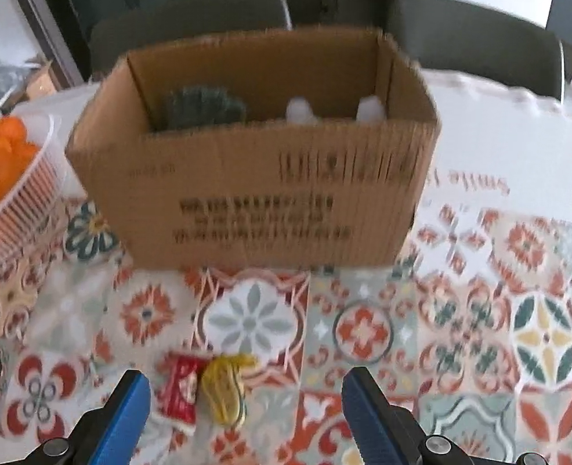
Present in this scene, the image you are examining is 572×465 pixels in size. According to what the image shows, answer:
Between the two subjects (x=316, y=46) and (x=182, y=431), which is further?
(x=316, y=46)

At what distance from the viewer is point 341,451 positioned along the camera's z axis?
0.719 ft

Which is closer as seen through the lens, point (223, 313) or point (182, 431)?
point (182, 431)

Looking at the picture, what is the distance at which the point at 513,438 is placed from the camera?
0.687 ft

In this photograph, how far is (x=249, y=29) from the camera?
1.691 feet

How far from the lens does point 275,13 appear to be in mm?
497

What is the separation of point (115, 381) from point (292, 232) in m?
0.189

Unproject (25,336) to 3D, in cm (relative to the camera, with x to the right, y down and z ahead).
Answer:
(-26.2, 9.8, 27.9)

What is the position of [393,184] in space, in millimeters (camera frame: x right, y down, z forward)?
(67, -31, 217)

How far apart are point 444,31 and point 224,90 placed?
46.2 cm

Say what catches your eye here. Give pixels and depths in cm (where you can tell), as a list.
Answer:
- open cardboard box (268, 184): 22.0 cm
- patterned mat (471, 335): 26.5 cm
- crumpled yellow packet (228, 387): 23.2 cm
- table (558, 155)
- small red packet (184, 393): 23.2 cm

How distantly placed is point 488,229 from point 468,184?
61mm

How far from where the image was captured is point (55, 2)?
1.122 metres

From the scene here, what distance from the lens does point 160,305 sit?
0.294 m

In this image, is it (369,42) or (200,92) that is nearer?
(369,42)

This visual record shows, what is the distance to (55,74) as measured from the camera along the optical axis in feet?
4.452

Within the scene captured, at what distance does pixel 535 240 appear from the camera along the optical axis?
31.8 cm

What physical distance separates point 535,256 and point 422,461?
1.086 feet
